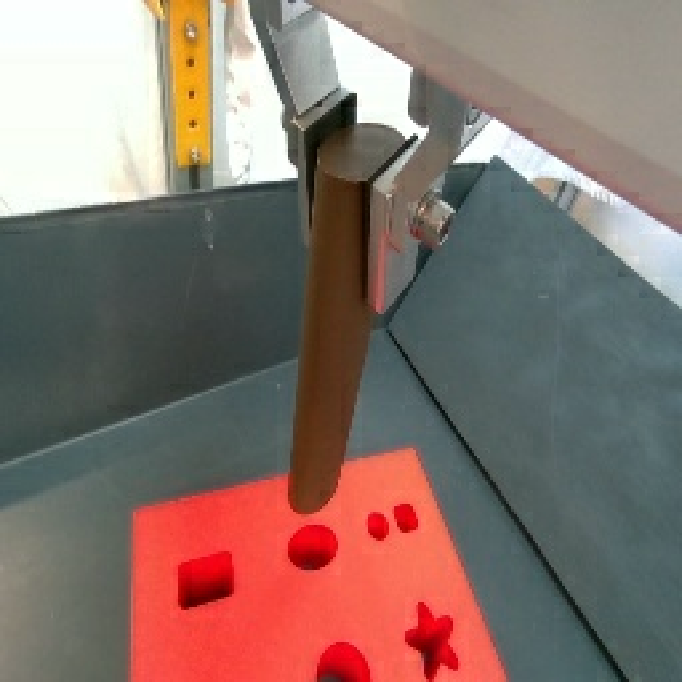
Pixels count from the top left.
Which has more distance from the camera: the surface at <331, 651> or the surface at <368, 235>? the surface at <331, 651>
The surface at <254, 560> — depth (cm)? around 28.6 cm
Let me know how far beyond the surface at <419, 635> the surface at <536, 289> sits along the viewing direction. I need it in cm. around 14.4 cm
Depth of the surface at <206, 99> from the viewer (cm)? around 36.2 cm
